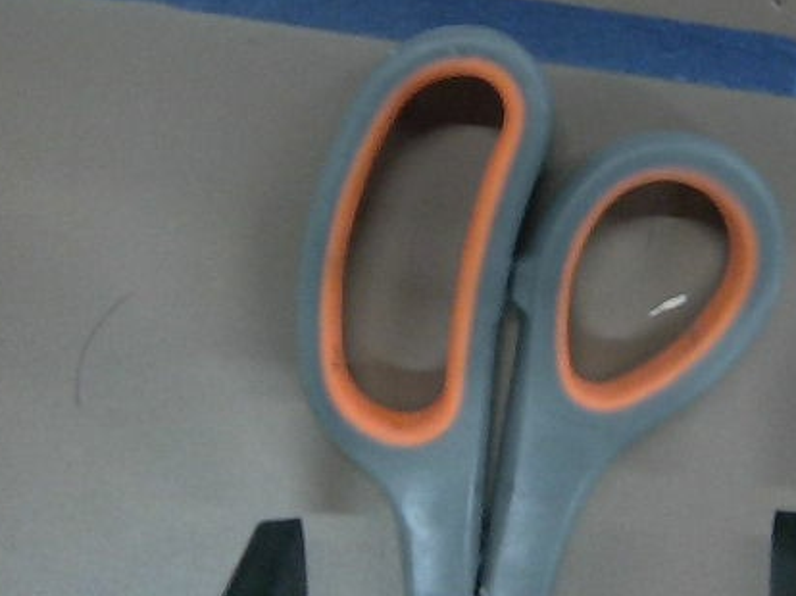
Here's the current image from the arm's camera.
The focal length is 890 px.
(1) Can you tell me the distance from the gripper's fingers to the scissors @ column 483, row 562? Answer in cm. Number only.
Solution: 1
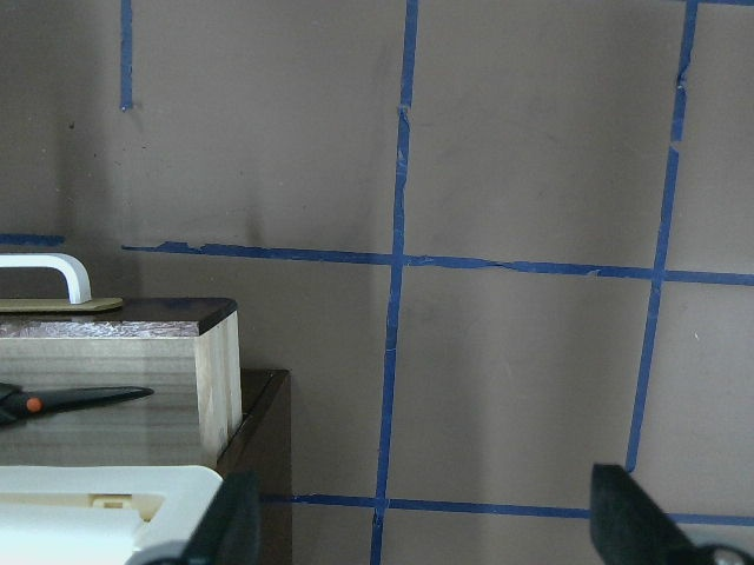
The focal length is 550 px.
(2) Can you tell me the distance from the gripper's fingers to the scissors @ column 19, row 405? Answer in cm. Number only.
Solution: 29
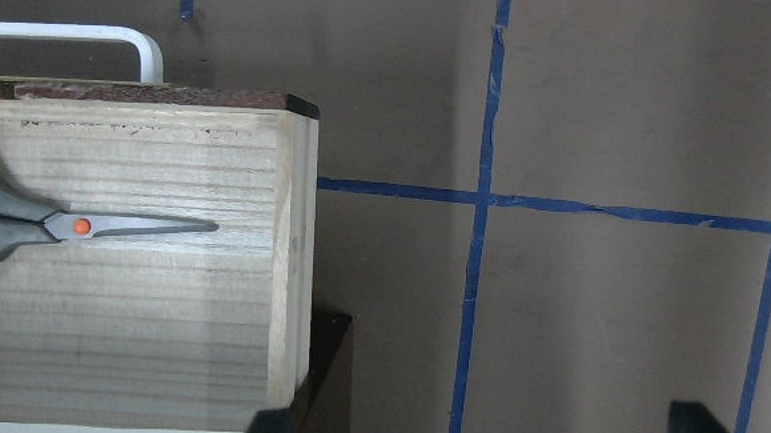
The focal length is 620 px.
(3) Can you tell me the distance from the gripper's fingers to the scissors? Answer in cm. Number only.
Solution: 34
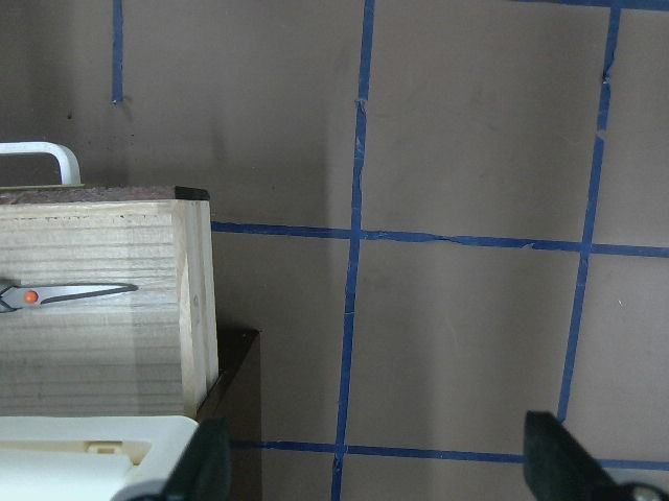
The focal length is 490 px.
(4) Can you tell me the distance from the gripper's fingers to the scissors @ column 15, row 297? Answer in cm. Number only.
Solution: 36
